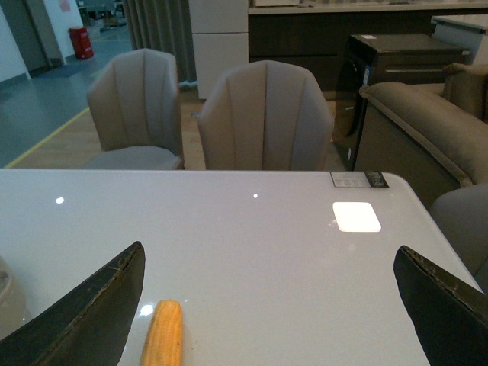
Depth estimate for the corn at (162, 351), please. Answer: Approximately 0.359 m.
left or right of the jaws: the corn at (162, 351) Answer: Left.
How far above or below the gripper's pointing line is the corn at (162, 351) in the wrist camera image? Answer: 0.280 m down.
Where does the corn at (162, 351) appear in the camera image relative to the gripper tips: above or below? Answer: Below.
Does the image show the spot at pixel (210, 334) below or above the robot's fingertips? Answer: Below.
